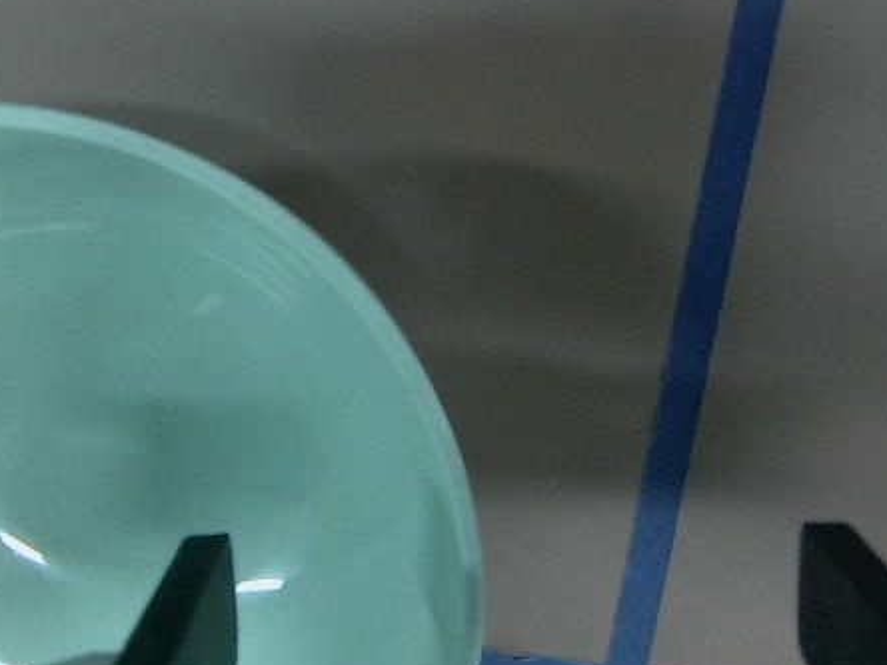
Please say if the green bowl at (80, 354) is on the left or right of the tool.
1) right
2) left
2
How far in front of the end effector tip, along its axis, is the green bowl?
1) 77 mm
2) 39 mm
2
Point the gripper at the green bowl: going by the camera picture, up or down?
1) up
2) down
1
